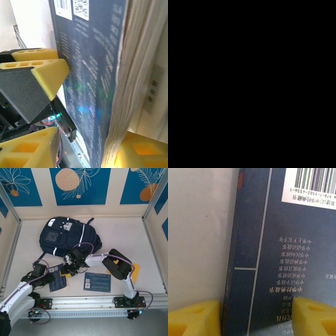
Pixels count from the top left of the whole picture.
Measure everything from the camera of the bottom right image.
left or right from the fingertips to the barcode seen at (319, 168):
Right
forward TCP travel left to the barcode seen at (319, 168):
0.018 m
